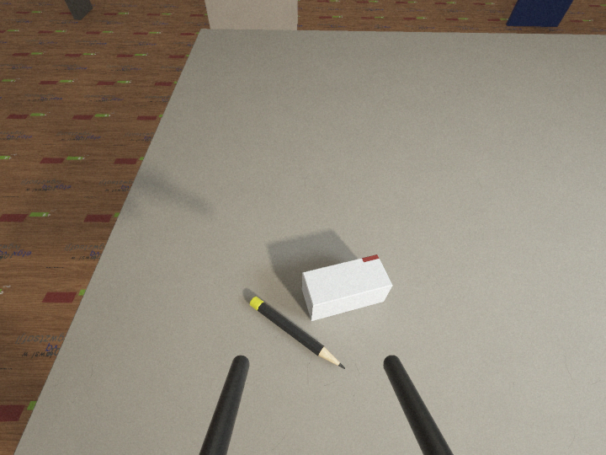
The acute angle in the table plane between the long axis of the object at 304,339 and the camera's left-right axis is 36 degrees.
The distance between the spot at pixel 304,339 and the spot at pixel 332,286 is 5 centimeters.
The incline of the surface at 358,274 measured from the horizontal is 0 degrees.
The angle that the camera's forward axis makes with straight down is 36 degrees.
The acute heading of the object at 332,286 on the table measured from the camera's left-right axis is 16 degrees.
